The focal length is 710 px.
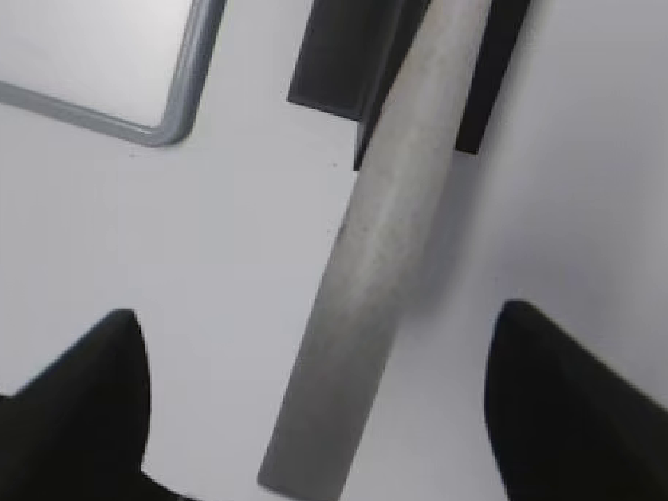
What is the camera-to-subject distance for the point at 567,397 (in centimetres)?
9.1

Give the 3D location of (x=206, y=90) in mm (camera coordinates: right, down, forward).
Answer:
(-50, -63, 279)

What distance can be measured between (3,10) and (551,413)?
0.256 meters

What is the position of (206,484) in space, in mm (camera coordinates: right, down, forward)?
(-57, 105, 328)

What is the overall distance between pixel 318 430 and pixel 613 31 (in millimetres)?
197

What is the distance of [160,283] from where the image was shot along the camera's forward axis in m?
0.301

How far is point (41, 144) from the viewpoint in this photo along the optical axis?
286 millimetres

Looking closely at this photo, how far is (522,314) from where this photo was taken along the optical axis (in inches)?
4.50

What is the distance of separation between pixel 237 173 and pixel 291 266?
4.5 centimetres

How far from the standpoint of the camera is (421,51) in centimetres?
13.9

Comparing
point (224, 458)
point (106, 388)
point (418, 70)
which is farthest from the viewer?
point (224, 458)

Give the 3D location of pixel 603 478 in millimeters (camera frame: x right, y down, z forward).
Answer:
(30, 25, 81)

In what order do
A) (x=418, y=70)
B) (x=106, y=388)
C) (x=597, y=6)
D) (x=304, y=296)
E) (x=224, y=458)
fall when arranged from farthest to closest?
(x=224, y=458) → (x=304, y=296) → (x=597, y=6) → (x=418, y=70) → (x=106, y=388)

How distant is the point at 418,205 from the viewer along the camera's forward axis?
14.5cm

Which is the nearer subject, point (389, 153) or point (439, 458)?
point (389, 153)

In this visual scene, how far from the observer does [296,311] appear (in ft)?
0.992

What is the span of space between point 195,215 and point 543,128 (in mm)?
143

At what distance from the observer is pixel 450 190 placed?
28.5cm

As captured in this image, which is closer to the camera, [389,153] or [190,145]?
[389,153]

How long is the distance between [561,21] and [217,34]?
0.131 meters

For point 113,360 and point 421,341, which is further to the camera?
point 421,341

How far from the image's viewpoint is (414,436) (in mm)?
317

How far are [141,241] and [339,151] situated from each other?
0.297ft
